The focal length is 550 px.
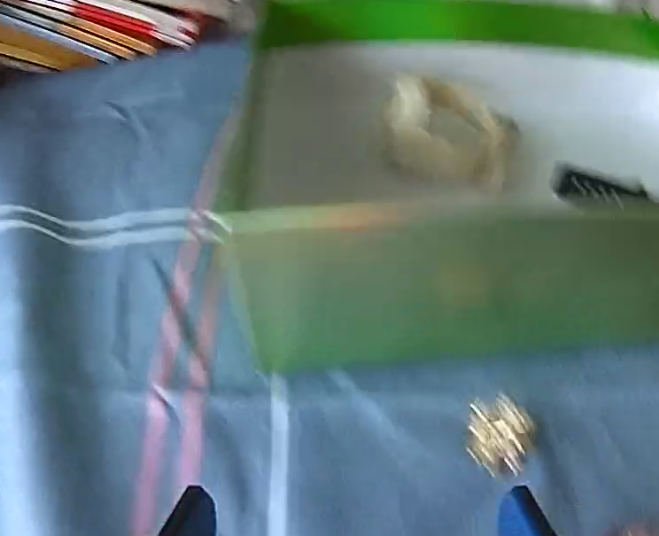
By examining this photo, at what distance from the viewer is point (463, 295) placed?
0.545 feet

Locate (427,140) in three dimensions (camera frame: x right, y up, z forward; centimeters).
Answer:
(4.6, 6.2, 25.2)

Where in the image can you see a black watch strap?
[606, 189]

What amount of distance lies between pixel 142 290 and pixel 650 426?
215mm

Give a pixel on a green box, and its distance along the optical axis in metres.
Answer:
[531, 297], 0.168 metres

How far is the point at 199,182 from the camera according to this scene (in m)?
0.281

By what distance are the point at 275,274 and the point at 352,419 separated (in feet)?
0.198

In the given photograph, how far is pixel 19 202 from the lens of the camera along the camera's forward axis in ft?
0.933

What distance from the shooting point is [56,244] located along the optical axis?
0.257 metres

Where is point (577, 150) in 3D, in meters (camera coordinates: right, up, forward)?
(0.143, 0.073, 0.292)

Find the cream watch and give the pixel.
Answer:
(447, 133)

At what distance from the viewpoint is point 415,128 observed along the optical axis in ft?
0.830

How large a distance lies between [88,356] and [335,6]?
225mm

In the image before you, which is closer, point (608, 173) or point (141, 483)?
point (141, 483)

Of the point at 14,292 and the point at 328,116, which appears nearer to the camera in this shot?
the point at 14,292

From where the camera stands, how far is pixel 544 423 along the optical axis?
6.87 inches

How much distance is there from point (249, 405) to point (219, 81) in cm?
25.9

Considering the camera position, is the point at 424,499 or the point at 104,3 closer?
the point at 424,499

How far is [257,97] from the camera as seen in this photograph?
9.15 inches

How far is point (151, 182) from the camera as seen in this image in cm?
28.7
